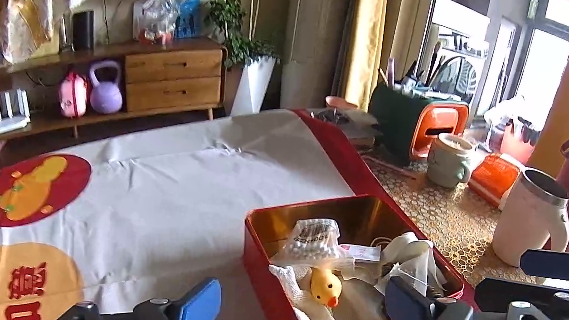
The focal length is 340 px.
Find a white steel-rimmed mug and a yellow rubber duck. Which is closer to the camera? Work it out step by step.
White steel-rimmed mug: at (529, 217), depth ≈ 38.6 cm
Yellow rubber duck: at (327, 287), depth ≈ 28.1 cm
Compare the depths: 28.1 < 38.6
Answer: yellow rubber duck
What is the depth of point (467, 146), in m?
0.590
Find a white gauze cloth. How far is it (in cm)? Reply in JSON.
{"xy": [307, 310], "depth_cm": 27.6}
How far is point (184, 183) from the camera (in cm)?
49.1
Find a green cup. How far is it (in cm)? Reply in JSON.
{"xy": [450, 160], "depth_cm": 56.7}
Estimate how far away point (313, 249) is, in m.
0.304
